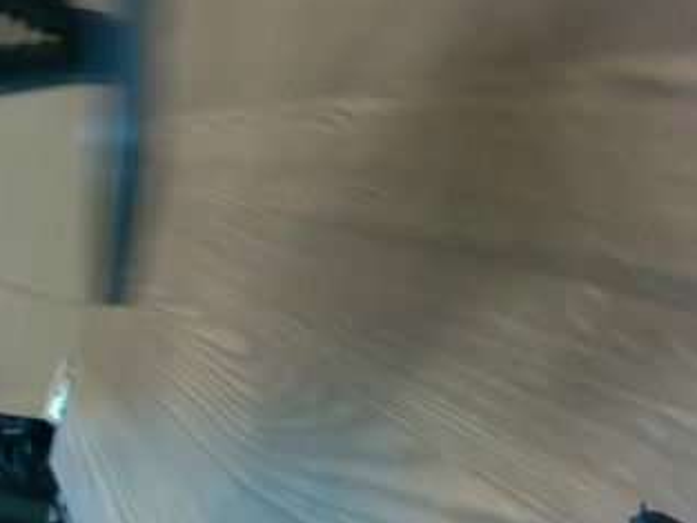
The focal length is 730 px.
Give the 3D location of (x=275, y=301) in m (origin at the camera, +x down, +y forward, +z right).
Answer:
(0.025, 0.453, -0.047)

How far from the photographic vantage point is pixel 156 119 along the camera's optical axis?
774mm

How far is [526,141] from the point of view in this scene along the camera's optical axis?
0.309 m

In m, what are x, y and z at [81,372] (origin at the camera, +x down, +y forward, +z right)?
(0.128, 0.803, -0.308)

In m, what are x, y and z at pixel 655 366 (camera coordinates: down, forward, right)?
(0.033, 0.239, 0.097)

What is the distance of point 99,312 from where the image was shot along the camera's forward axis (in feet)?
2.612

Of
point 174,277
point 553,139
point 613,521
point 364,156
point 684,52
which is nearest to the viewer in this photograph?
point 613,521

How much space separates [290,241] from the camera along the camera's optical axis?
45.4 centimetres

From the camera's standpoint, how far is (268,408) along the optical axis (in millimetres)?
430

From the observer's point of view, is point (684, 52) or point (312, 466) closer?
point (684, 52)

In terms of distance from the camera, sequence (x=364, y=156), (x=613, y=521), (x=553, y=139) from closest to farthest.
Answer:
(x=613, y=521)
(x=553, y=139)
(x=364, y=156)

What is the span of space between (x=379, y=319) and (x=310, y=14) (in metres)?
0.251

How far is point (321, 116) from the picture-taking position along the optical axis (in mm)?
458

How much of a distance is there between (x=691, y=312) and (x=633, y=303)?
2.0 cm

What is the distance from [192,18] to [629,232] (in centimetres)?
60.0

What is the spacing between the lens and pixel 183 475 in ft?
1.661

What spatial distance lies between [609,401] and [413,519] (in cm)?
10.6

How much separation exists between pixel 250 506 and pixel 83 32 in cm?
31.6

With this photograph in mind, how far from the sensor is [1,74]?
174 millimetres

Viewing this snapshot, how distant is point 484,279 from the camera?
0.309m

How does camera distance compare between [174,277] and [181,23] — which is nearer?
[174,277]

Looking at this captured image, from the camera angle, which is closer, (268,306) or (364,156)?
(364,156)

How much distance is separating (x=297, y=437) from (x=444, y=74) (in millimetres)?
206
